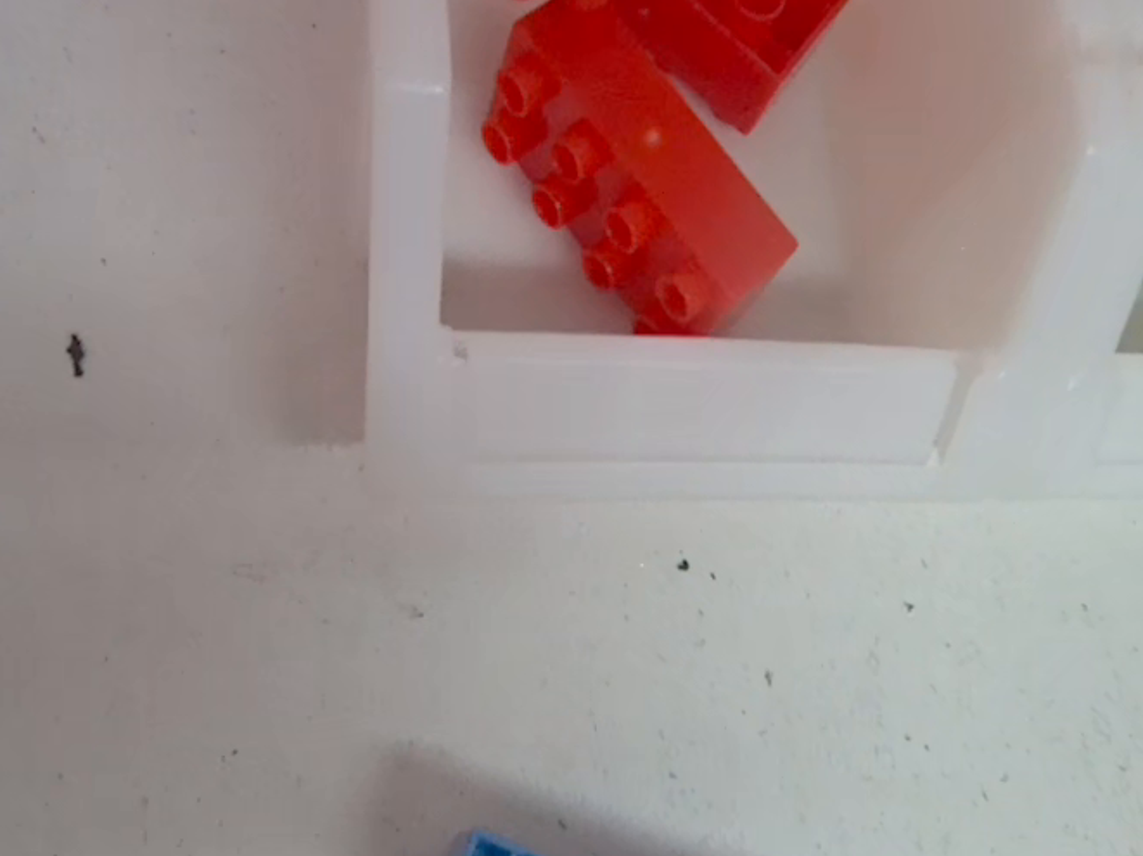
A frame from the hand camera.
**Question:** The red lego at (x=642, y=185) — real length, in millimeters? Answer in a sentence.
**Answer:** Based on the photo, the length of the red lego at (x=642, y=185) is estimated at 64 millimeters.

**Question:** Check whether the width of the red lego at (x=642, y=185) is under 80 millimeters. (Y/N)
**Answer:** Y

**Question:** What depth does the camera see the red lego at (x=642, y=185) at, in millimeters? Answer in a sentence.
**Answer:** The red lego at (x=642, y=185) appears at a camera distance of 213 millimeters.

